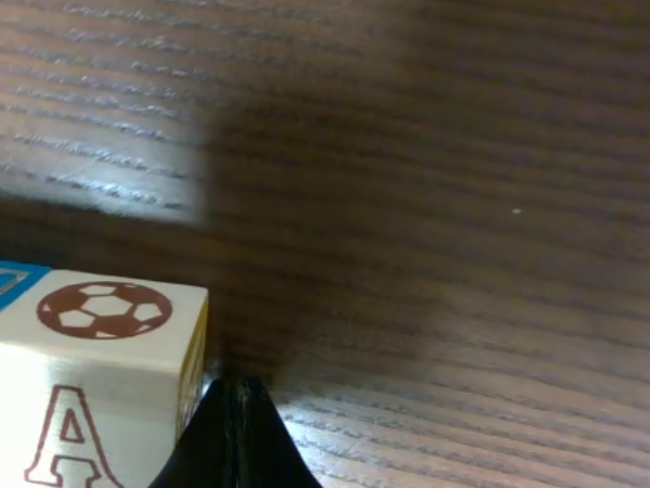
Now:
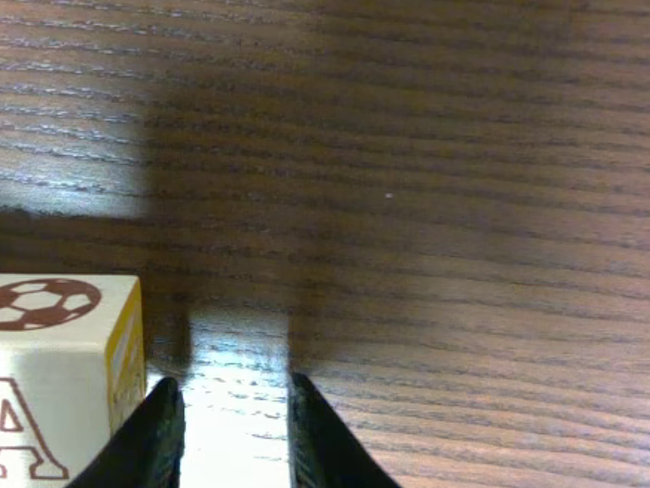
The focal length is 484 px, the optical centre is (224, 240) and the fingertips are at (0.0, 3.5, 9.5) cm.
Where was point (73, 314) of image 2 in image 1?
[145, 326]
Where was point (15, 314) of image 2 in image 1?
[86, 319]
